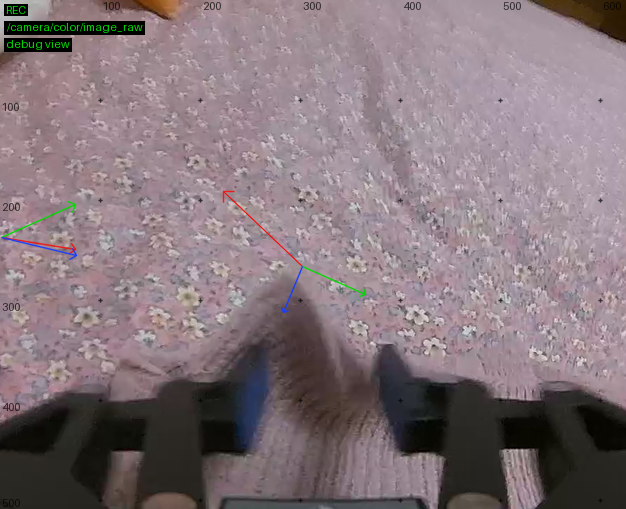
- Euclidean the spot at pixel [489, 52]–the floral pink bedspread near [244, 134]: 44.6 cm
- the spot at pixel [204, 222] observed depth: 27.5 cm
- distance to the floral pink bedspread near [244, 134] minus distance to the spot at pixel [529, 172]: -6.1 cm
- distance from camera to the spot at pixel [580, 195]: 40.3 cm
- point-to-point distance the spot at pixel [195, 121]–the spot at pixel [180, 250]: 12.8 cm
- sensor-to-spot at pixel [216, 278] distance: 24.8 cm
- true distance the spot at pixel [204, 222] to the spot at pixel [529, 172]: 28.0 cm
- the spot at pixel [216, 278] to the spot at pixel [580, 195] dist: 32.3 cm
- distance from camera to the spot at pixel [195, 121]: 34.5 cm
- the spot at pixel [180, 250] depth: 25.5 cm
